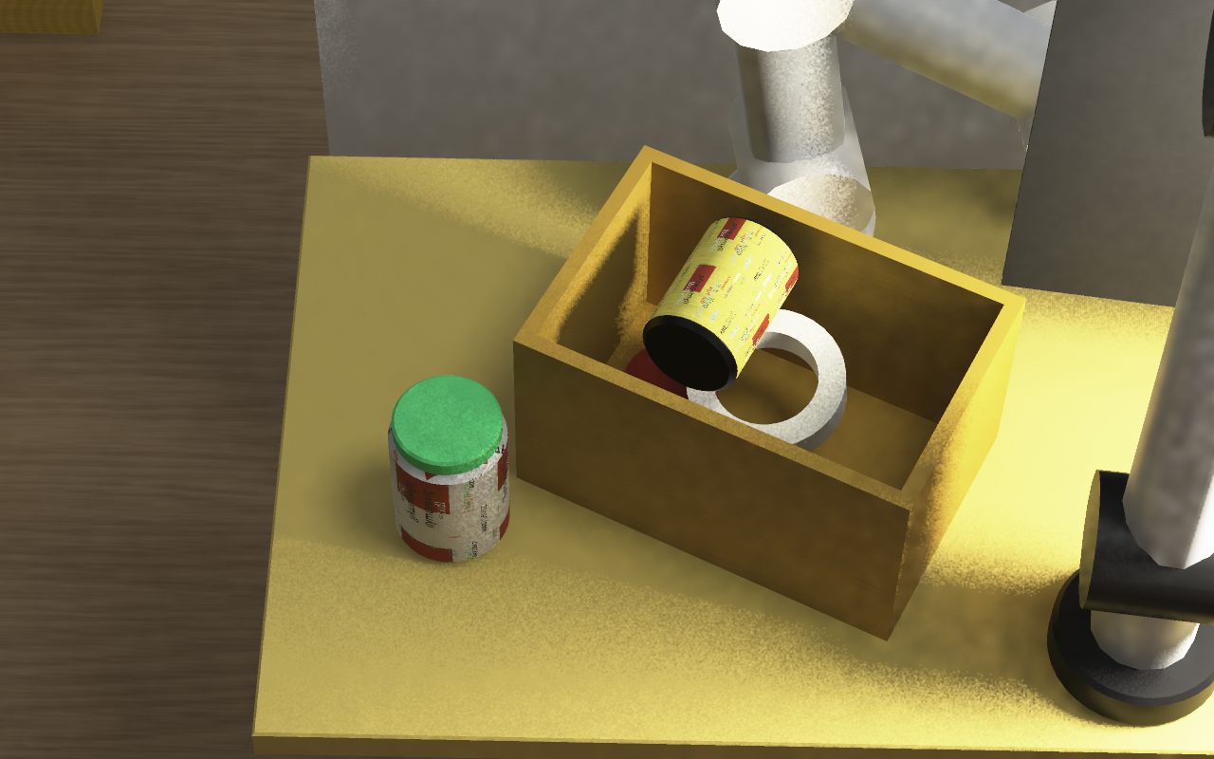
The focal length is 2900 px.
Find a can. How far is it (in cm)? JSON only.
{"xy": [721, 304], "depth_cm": 201.6}
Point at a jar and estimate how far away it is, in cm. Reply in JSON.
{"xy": [450, 469], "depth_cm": 199.9}
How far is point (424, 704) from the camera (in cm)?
202.9
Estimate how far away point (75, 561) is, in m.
3.076
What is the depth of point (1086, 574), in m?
1.947
